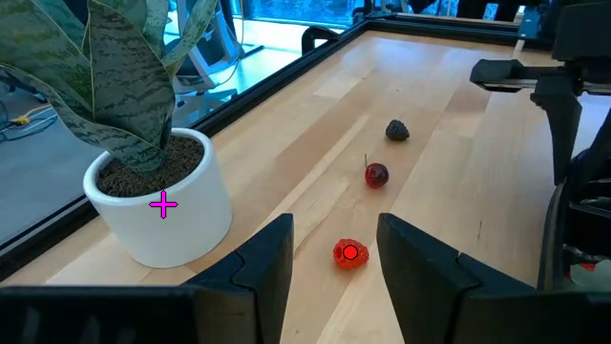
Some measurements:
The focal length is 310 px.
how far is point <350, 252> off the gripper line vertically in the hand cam down by 0.077 m
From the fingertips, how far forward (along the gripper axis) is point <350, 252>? 0.100 m
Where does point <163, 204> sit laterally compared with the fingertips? left by 0.107 m
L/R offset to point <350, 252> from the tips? right by 0.021 m
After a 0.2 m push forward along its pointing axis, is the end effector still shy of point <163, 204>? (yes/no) no
